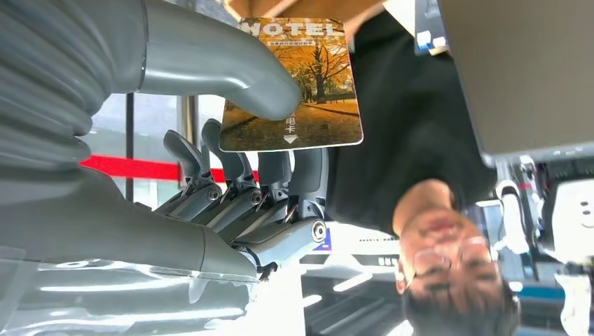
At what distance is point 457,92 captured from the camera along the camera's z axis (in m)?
0.564

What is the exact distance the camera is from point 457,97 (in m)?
0.564

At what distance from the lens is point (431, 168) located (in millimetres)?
568

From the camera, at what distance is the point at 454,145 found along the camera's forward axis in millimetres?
565

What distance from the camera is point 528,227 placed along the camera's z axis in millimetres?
1594

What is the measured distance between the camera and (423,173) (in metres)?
0.569

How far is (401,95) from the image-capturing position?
587 mm
